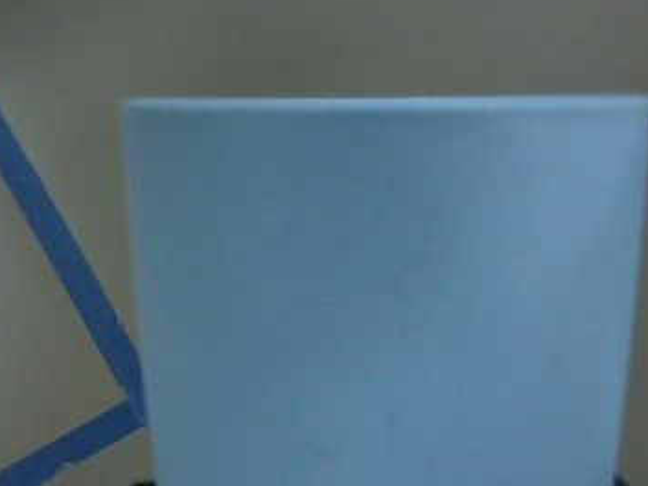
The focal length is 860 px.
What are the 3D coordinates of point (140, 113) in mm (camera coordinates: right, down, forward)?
(-26, -19, 121)

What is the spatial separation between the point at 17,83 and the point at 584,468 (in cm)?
21.0

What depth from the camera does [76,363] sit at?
266 mm

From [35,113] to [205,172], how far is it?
174 millimetres

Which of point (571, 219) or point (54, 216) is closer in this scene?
point (571, 219)

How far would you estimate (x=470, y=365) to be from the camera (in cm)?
11.6

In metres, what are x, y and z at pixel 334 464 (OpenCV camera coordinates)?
(0.001, 0.030, 0.118)

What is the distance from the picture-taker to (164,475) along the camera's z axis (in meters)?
0.135

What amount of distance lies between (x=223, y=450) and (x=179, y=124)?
4.6cm

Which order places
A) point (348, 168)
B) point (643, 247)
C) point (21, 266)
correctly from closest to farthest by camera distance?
point (348, 168) → point (21, 266) → point (643, 247)

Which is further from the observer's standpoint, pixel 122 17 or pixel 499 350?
pixel 122 17

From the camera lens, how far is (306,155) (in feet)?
0.352

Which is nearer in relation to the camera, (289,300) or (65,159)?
(289,300)

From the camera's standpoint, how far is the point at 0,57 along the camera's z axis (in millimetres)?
266

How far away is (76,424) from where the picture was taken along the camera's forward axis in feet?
0.872

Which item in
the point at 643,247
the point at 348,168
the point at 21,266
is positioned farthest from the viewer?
the point at 643,247

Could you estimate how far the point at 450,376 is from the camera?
116mm

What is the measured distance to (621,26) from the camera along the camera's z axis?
288mm

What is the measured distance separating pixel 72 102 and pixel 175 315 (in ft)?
0.539

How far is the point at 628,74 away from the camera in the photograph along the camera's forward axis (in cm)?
28.8

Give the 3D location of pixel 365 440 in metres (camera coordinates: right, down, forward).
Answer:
(0.006, 0.027, 0.117)

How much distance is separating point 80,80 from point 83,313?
74 millimetres
